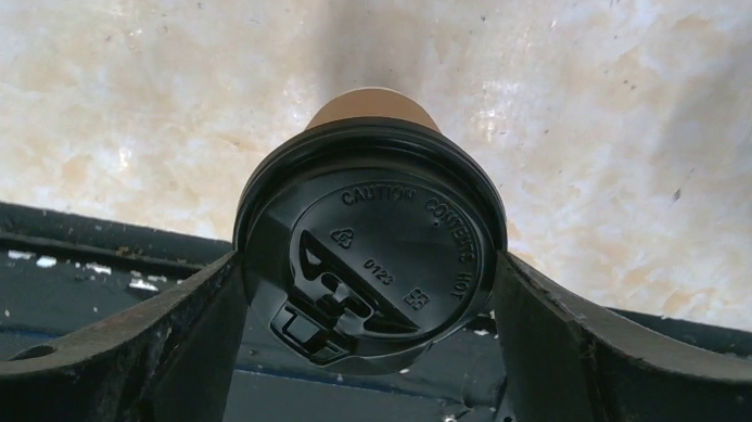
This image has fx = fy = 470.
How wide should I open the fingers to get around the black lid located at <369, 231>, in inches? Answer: About 3.2 in.
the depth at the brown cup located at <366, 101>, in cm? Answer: About 18.1 cm.
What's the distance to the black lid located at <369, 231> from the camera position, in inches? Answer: About 5.3 in.
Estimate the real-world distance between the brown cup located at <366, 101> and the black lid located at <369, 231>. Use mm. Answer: About 66 mm.
